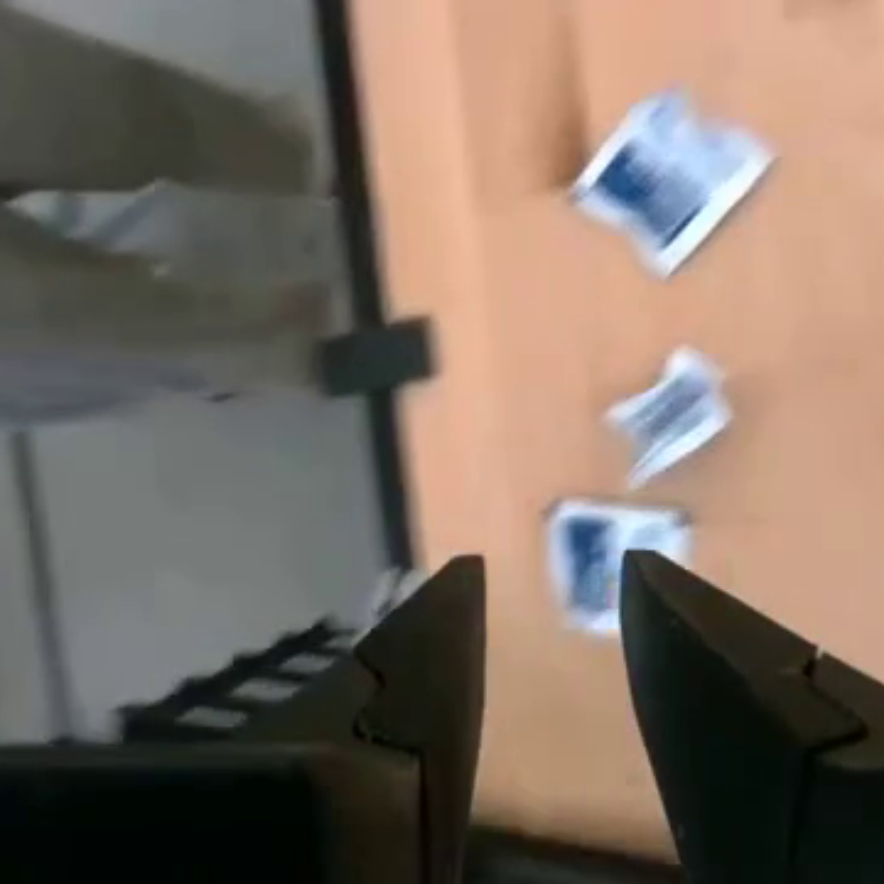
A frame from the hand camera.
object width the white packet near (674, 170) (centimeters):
4
